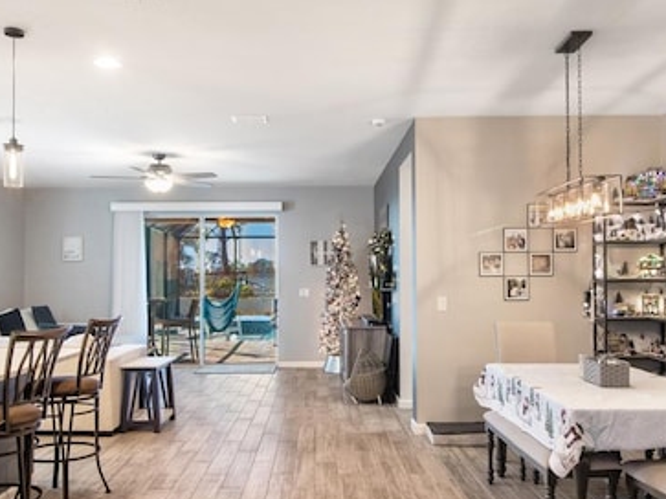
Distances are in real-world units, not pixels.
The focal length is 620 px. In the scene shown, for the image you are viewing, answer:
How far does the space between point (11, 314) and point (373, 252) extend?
459cm

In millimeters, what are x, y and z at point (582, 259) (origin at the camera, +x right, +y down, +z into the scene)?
(2139, 101, 5443)

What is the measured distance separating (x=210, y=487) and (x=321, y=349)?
4.86 metres

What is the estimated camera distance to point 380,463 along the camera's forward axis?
14.3 ft

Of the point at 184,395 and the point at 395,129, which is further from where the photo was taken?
the point at 184,395

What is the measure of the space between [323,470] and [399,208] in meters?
3.01

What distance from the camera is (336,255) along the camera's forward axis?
8.28 m

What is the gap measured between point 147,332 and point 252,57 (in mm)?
5837

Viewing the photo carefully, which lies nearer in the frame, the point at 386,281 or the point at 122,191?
the point at 386,281

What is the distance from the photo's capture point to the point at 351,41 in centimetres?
382

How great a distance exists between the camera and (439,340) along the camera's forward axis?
210 inches

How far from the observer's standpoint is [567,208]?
154 inches

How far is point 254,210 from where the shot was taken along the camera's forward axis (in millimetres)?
9017

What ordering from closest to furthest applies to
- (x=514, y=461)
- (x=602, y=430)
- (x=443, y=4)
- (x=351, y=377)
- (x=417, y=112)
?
(x=602, y=430)
(x=443, y=4)
(x=514, y=461)
(x=417, y=112)
(x=351, y=377)

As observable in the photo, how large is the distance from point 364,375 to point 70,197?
538cm

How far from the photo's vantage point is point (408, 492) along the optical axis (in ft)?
12.3

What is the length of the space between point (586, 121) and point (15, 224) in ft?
24.5

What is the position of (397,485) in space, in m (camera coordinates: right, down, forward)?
(0.41, 1.52, 3.89)

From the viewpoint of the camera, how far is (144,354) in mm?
5853

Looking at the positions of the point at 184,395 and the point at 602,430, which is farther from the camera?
the point at 184,395

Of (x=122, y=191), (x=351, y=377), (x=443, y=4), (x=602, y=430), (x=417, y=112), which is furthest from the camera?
(x=122, y=191)

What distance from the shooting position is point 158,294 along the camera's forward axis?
29.9 ft

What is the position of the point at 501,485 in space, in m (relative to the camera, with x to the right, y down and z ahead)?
(1.08, 1.52, 3.93)
